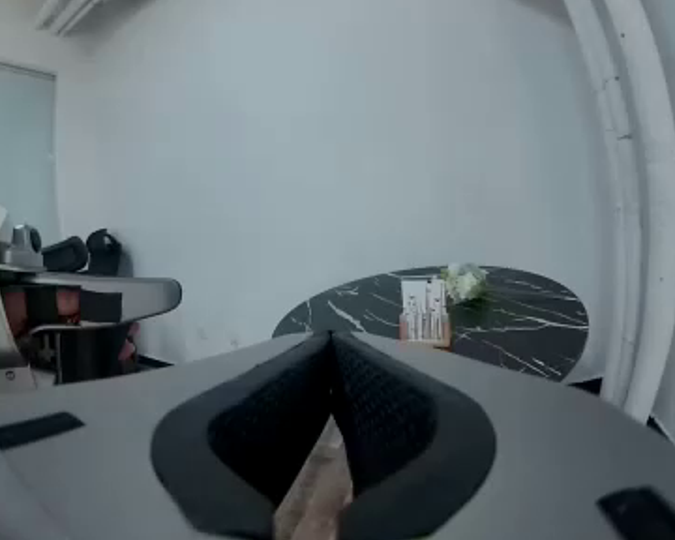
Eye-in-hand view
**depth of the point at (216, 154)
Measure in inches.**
50.5in.

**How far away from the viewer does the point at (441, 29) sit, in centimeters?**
Around 80.9cm.

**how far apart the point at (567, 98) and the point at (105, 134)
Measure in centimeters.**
I'd say 274.3cm.

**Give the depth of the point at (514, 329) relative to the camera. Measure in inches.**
Around 21.8in.

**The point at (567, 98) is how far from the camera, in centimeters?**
75.0cm.

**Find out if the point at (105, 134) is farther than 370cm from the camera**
No

